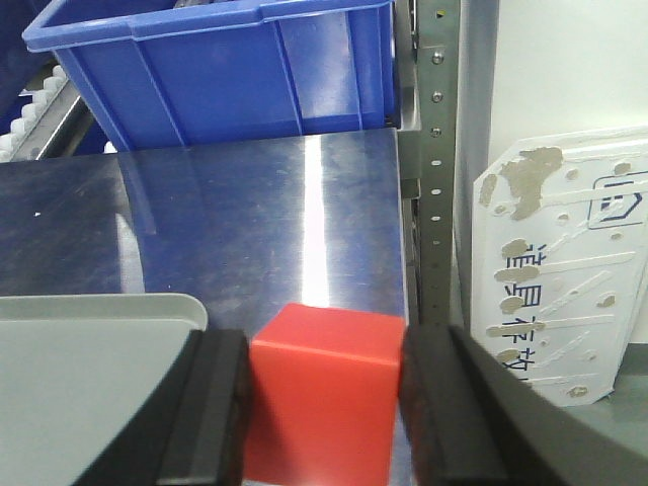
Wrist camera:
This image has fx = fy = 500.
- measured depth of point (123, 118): 54.7 cm.
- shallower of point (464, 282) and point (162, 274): Point (162, 274).
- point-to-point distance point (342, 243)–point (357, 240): 1.2 cm.
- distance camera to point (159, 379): 31.4 cm.
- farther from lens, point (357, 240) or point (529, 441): Point (357, 240).
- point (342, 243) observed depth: 38.8 cm.
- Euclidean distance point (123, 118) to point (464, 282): 65.2 cm.
